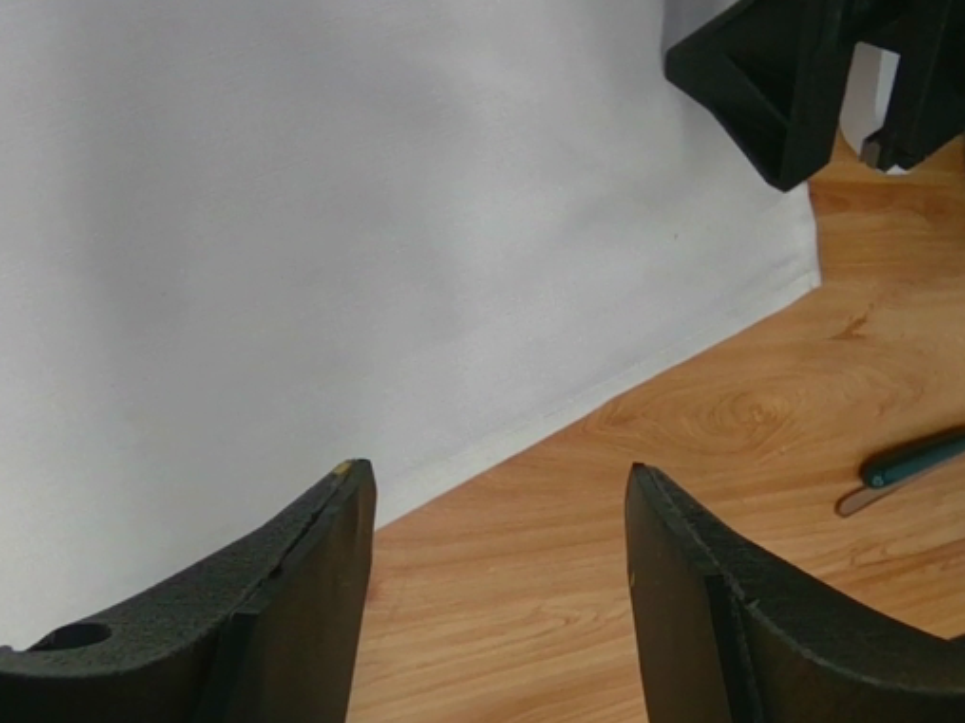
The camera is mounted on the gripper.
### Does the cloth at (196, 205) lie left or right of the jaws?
left

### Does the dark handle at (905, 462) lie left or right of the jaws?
right

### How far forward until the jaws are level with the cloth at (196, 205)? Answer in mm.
120 millimetres

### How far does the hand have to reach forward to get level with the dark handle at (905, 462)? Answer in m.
0.160 metres

